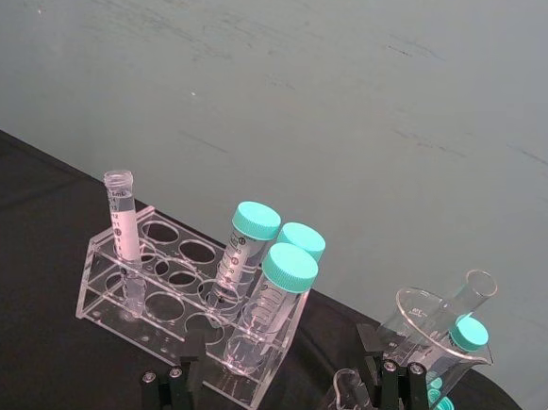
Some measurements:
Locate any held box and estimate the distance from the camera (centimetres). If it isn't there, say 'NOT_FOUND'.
NOT_FOUND
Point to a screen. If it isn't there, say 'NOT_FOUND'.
NOT_FOUND
